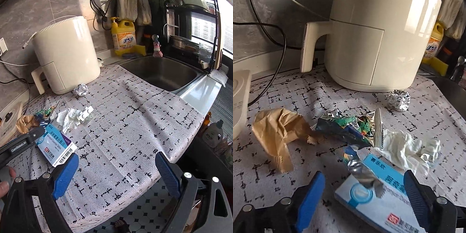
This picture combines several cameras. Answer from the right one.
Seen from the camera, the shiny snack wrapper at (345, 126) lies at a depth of 15.6 cm.
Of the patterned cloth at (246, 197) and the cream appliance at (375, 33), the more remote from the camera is the cream appliance.
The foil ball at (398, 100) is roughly 4.4 cm across.
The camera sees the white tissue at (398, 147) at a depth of 18.9 cm.
